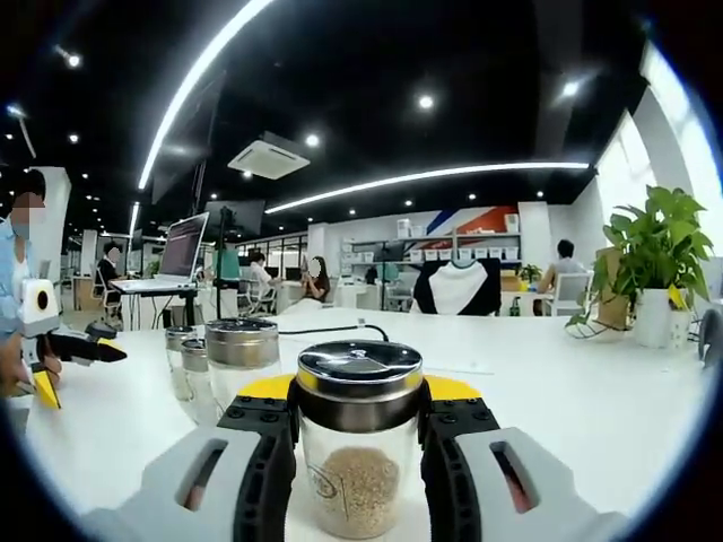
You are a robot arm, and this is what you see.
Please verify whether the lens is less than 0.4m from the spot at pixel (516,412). Yes.
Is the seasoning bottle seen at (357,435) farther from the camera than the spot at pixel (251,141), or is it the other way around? spot at pixel (251,141)
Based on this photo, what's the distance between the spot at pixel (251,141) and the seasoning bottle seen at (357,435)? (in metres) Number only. 3.2
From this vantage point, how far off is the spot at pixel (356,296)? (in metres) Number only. 3.7
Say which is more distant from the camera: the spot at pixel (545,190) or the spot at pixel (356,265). spot at pixel (356,265)
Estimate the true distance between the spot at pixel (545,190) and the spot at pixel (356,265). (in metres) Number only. 4.7
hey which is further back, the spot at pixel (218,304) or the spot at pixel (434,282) spot at pixel (218,304)
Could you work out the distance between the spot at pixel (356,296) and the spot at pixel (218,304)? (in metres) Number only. 2.3
